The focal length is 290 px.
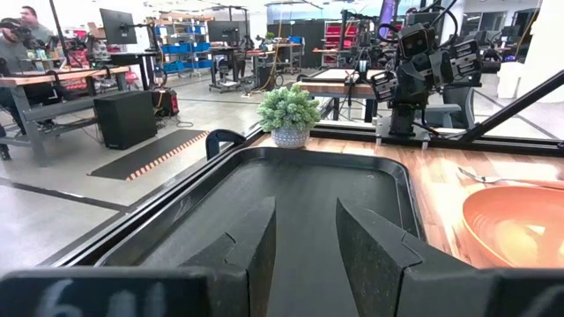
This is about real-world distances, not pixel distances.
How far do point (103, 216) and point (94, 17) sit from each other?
3692 millimetres

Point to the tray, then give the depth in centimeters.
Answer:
(291, 202), 47.2 centimeters

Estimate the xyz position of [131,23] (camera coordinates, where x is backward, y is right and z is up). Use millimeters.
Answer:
(-4095, -2206, 1994)

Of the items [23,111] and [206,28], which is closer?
[23,111]

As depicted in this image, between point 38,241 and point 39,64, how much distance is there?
88.75 inches

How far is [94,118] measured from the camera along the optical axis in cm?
368.5

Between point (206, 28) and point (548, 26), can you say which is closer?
point (548, 26)

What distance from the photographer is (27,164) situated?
3.035 m

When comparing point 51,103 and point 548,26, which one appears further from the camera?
point 548,26

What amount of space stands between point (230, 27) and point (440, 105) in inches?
192.55

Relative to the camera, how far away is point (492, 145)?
2.204ft

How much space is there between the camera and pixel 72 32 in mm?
4056

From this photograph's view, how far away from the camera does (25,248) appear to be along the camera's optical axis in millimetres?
1768

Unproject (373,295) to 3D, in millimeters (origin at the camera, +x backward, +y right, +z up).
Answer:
(-74, 23, -35)

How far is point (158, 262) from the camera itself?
347 mm

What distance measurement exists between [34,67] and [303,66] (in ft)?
13.774

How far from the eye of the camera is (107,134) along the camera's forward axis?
11.246 feet

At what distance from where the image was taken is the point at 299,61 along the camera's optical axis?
5.679 metres
